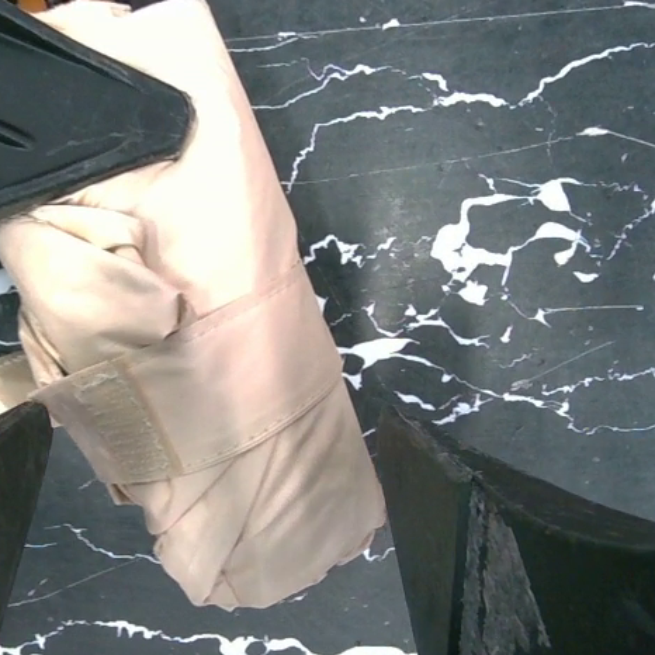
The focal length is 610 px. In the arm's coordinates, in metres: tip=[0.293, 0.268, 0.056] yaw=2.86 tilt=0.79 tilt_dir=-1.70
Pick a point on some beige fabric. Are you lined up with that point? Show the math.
Beige fabric: pixel (201, 404)
Where the gripper would land if lowered vertically: (209, 415)
Offset right in the image: about 0.001 m
Offset up in the image: about 0.005 m
Image right, in the arm's axes = (cos(yaw), sin(yaw)) = (cos(2.86), sin(2.86)) = (-0.961, 0.278)
Image up, in the arm's axes = (-sin(yaw), cos(yaw)) = (-0.278, -0.961)
Move = offset right * image right + offset up * image up = 0.001 * (-0.961, 0.278) + 0.005 * (-0.278, -0.961) = (-0.002, -0.005) m
New position = tip + move = (0.293, 0.268) + (-0.002, -0.005) = (0.291, 0.263) m
Distance to move = sqrt((-0.002)^2 + (-0.005)^2) = 0.005 m
Lined up (within 0.02 m)? 0.005 < 0.02, so yes
